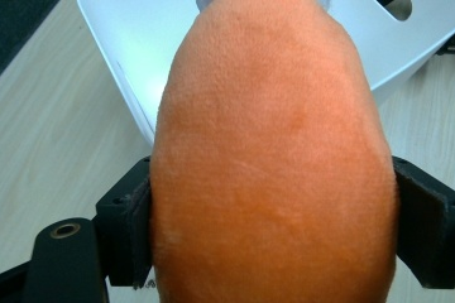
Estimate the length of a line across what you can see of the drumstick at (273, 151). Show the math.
Real span: about 6.4 cm
Edges: (153, 151), (389, 151)
Span in pixels = 389 - 153 = 236 px
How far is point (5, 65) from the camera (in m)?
1.106
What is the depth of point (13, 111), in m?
0.325
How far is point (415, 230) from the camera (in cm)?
7.4
